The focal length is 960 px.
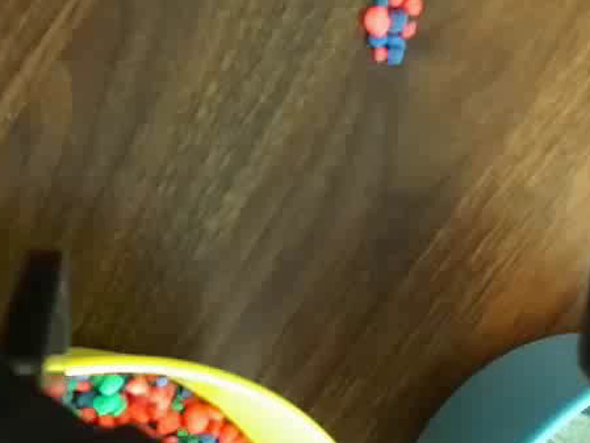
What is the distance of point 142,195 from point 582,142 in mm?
154

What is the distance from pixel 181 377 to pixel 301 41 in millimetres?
107

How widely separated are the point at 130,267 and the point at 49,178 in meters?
0.039

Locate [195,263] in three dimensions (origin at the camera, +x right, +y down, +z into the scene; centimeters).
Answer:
(-3.1, 1.3, 29.5)

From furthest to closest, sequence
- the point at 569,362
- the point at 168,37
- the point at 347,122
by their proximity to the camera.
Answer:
the point at 569,362
the point at 347,122
the point at 168,37

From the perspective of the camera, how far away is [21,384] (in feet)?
0.367

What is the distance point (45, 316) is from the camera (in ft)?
0.420

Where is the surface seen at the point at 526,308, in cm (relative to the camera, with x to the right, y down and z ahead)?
(7.9, 3.0, 35.7)

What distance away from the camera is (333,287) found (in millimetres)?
320

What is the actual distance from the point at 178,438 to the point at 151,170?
7.8 centimetres

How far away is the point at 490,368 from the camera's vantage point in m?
0.354

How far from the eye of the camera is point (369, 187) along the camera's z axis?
1.027ft

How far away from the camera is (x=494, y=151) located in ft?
1.078

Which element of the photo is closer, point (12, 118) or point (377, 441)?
point (12, 118)

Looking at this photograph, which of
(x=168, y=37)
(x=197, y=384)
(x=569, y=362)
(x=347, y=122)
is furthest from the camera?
(x=569, y=362)

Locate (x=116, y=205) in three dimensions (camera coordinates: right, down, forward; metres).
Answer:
(-0.052, -0.004, 0.278)

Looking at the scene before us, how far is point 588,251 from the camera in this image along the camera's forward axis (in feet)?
1.182

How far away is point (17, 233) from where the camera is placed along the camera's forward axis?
0.267 metres

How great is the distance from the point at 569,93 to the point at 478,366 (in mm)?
99

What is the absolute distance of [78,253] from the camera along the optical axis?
277 mm

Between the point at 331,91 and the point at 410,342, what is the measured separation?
9.6 centimetres

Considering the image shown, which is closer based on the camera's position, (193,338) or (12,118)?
(12,118)

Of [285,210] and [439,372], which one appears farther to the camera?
[439,372]
